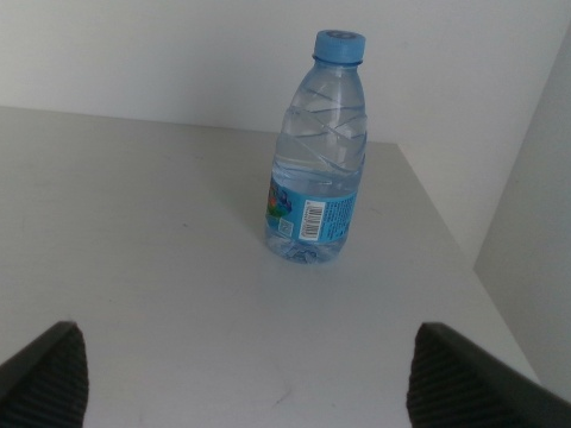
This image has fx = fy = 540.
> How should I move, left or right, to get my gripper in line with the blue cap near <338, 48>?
Going by the photo, right.
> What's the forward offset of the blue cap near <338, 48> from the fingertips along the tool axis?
0.259 metres from the fingertips.
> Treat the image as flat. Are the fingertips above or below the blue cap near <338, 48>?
The fingertips appear below the blue cap near <338, 48> in the image.
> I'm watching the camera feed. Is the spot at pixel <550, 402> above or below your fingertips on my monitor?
In the image, the spot at pixel <550, 402> is below the fingertips.
